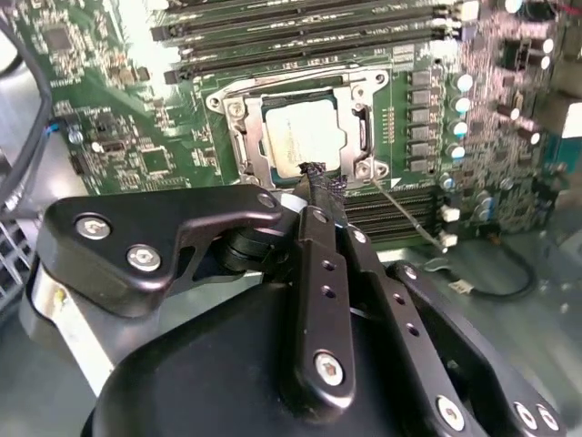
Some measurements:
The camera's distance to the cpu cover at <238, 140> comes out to 212 mm.
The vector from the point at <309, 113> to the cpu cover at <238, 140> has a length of 44 mm.
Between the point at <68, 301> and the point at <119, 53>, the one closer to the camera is the point at <68, 301>.
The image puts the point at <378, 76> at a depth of 200 mm.
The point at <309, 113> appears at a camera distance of 201 mm.
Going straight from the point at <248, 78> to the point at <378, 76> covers 72 mm.
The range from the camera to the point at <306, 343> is 65 mm.
